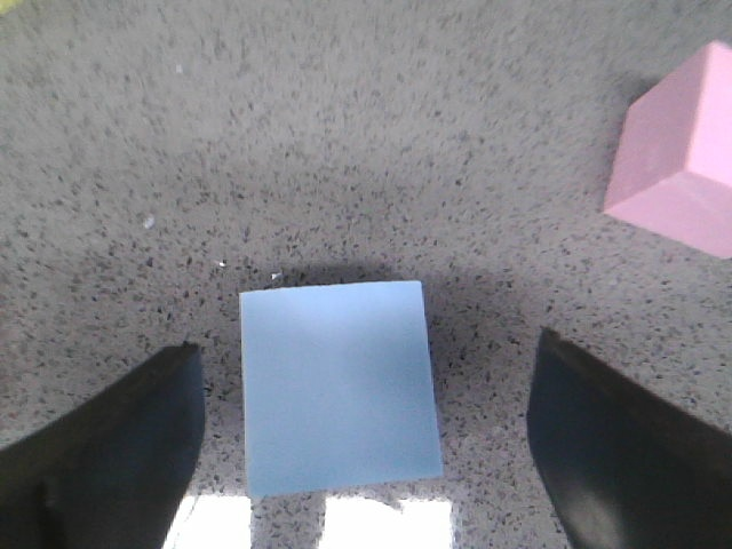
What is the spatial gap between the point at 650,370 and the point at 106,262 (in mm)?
240

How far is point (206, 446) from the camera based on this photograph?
224mm

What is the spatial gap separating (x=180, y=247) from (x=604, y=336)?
0.19 m

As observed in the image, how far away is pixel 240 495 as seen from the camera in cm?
22.3

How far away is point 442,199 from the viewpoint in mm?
259

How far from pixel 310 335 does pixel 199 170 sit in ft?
0.36

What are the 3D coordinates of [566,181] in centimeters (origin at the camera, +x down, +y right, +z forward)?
(-3.2, 9.5, 26.9)

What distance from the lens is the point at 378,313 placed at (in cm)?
18.4

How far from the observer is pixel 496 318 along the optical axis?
249 mm

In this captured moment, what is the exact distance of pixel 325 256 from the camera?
246mm

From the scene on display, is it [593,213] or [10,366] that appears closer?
[10,366]

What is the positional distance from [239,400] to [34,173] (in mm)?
130

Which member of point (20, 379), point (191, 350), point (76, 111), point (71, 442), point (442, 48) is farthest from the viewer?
point (442, 48)

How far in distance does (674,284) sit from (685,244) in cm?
2.1

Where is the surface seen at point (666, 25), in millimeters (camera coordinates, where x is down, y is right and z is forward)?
(-117, 157, 297)

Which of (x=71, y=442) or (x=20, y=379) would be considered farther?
(x=20, y=379)

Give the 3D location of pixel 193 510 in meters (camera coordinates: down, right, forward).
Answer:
(0.101, -0.067, 0.219)

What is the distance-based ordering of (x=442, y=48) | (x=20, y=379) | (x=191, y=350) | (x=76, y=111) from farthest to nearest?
1. (x=442, y=48)
2. (x=76, y=111)
3. (x=20, y=379)
4. (x=191, y=350)

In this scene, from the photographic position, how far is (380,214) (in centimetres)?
25.4

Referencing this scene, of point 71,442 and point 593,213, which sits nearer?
point 71,442

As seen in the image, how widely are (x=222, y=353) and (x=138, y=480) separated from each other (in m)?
0.15

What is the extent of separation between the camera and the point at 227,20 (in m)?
0.27

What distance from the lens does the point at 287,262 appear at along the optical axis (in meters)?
0.24
